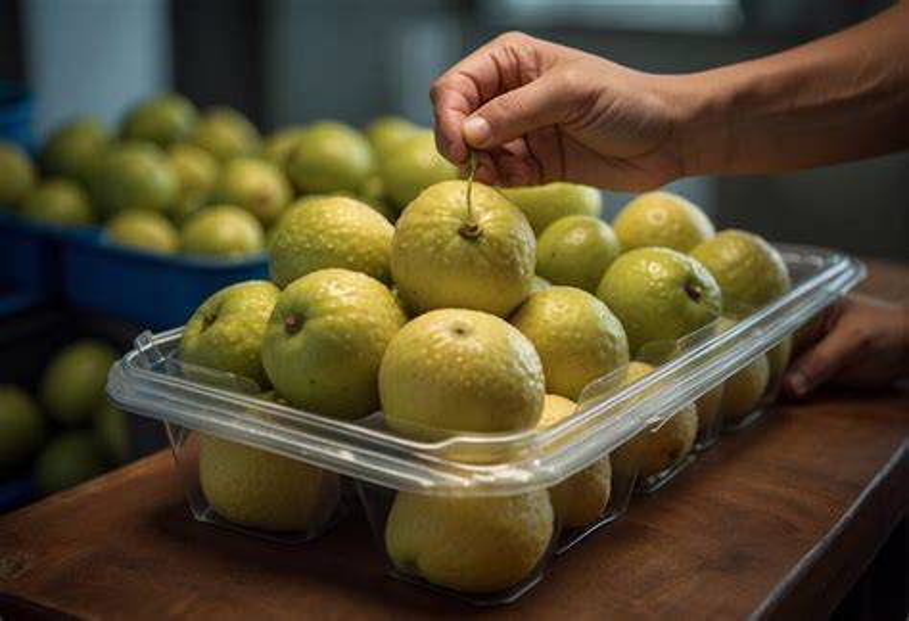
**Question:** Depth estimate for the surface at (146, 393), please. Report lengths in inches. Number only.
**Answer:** 32.9

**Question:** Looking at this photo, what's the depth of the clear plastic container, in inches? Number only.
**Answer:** 29.7

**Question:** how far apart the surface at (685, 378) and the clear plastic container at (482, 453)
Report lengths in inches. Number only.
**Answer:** 5.6

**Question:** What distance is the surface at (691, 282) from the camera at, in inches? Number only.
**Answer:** 35.4

